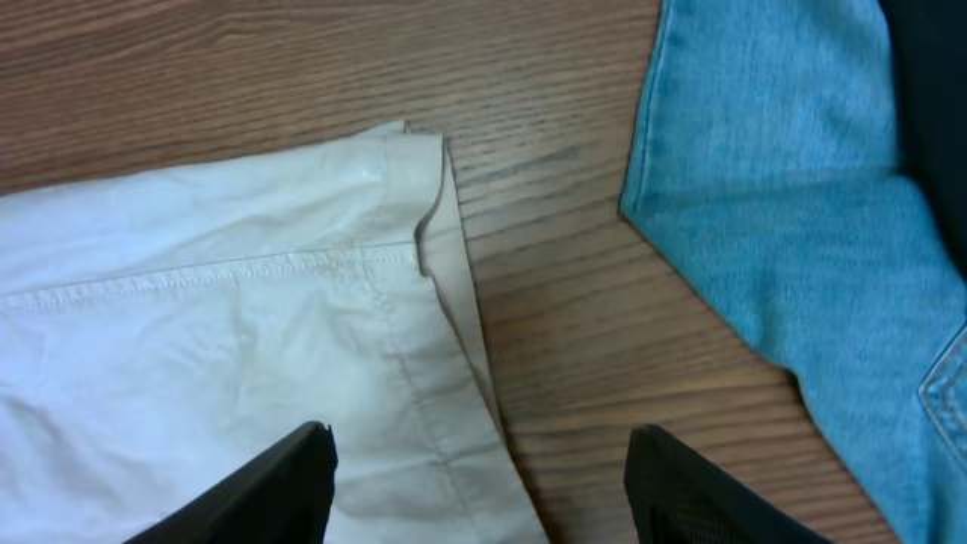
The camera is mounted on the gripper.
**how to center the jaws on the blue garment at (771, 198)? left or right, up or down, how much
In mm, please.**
128 to the right, 10 up

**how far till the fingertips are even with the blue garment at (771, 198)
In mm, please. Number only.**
138

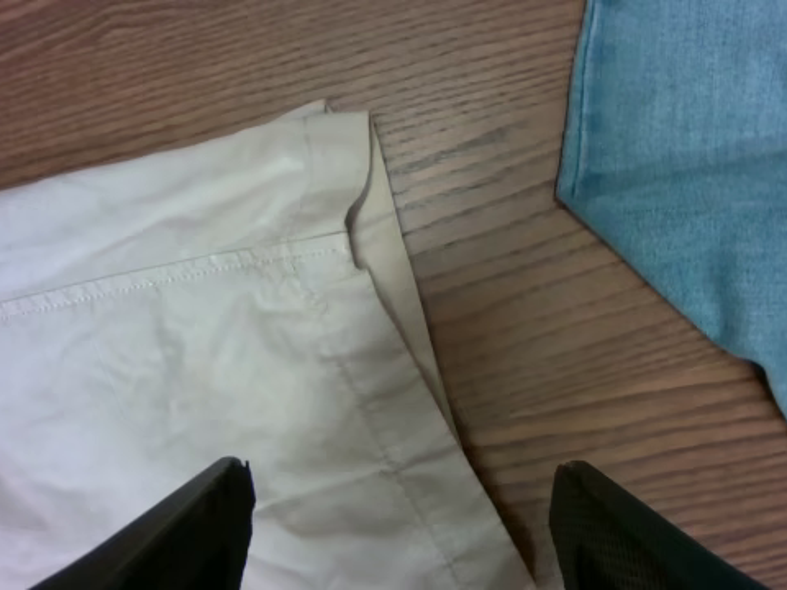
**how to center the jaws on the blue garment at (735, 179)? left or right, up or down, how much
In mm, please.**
130 to the right, 26 up

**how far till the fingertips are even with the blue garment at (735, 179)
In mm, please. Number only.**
135

